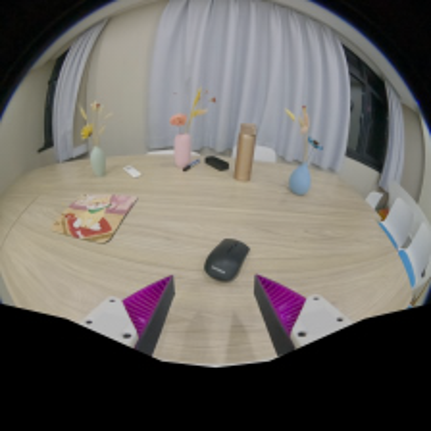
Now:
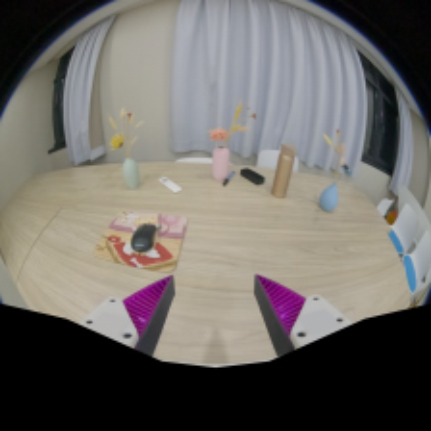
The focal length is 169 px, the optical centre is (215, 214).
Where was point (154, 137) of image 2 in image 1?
[132, 135]
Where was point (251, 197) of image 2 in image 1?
[210, 180]
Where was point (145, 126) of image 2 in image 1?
[124, 124]
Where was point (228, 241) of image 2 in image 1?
[170, 217]
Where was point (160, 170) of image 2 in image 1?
[128, 161]
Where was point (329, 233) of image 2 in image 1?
[299, 215]
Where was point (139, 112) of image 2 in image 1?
[119, 111]
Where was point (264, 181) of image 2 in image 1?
[228, 167]
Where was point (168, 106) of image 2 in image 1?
[145, 104]
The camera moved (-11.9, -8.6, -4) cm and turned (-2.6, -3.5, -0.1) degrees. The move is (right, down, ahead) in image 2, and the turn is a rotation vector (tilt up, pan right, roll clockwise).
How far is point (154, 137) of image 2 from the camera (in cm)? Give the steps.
Match in image 1: (132, 135)
Lens distortion: too large to triangulate
Estimated depth: about 119.8 cm
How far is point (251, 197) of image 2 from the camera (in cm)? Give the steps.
Match in image 1: (210, 180)
Lens distortion: small
With the camera's turn undone = (210, 180) rotated by (2.6, 3.5, 0.1) degrees = (220, 172)
Shift in x = 220 - 251 = -31 px
Pixels from centre = 220 - 215 = 5 px
Depth = (focal length * move right - pixels from centre * move ahead) / shift = (169 * (-11.9) - 5 * (-4)) / (-31) = (-2011.1 - (-20)) / (-31) = -1991.1 / (-31) = 64.2 cm
